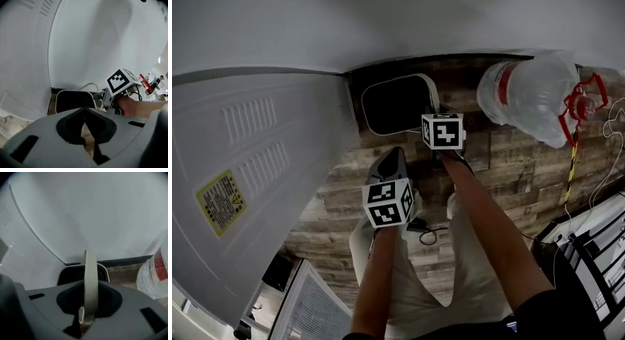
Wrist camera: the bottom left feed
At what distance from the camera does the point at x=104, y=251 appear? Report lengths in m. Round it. Estimated at 0.24 m.
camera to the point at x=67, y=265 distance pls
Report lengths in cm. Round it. It's roughly 43 cm from the lens.
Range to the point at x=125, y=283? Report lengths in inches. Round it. I'd estimate 10 in.
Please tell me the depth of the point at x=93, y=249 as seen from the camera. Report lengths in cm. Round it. Looks like 24 cm.
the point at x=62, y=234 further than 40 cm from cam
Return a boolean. false
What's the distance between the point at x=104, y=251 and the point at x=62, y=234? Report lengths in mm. 218 mm
